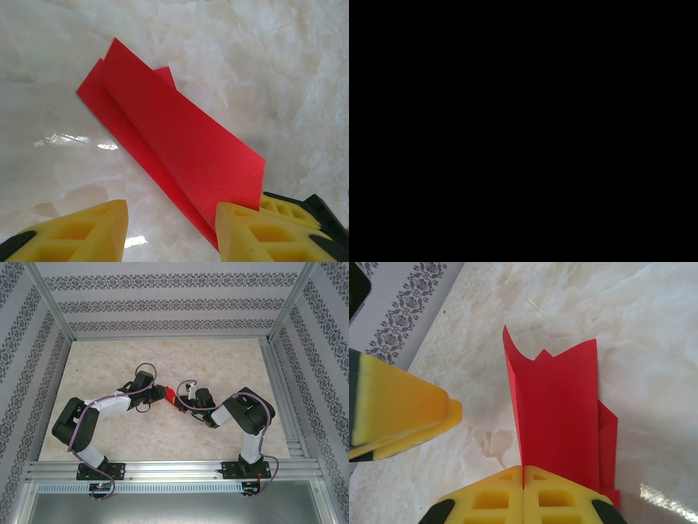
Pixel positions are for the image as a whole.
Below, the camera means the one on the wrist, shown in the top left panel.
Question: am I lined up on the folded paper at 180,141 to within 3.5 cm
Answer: yep

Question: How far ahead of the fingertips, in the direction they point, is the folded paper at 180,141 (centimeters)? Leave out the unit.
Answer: 1.9

